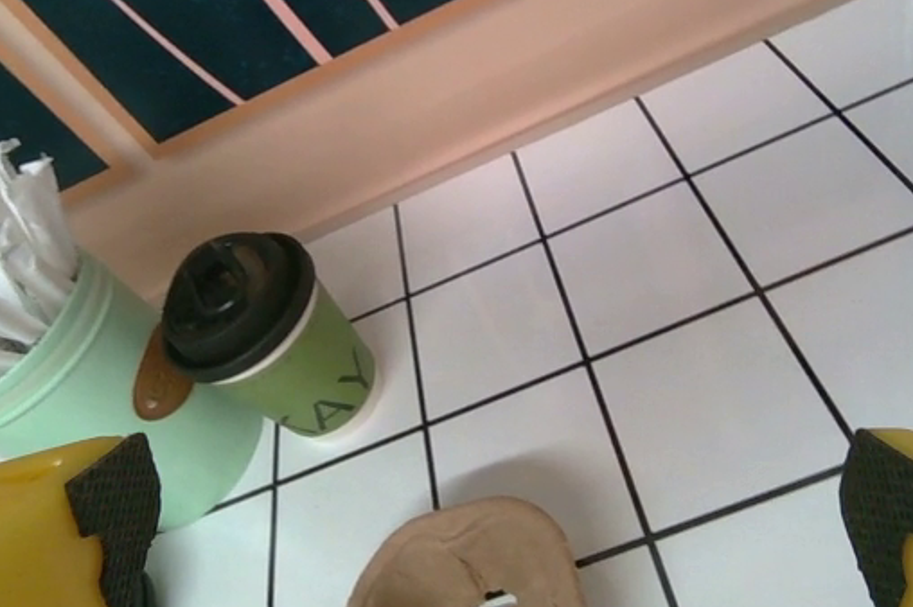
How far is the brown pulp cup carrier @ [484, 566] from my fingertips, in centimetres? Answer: I estimate 25.8 centimetres.
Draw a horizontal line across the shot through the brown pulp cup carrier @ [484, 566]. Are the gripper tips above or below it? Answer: The gripper tips appear above the brown pulp cup carrier @ [484, 566] in the shot.
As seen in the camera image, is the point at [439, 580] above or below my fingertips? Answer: In the camera image, the point at [439, 580] is below the fingertips.
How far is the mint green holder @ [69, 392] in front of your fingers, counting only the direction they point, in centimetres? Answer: It's 20.0 centimetres.
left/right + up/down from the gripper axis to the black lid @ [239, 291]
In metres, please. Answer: To line the gripper up with the black lid @ [239, 291] in its own frame, it should move 0.124 metres to the left and 0.123 metres down.
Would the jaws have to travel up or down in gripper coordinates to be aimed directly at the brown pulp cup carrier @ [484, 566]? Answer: Shift down.
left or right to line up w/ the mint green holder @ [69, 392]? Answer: Left, that's it.
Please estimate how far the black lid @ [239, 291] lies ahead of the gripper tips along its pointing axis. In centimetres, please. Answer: 23.1 centimetres.
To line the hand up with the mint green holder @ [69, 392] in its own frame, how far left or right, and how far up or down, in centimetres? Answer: Move 20.5 centimetres to the left and 16.1 centimetres down.
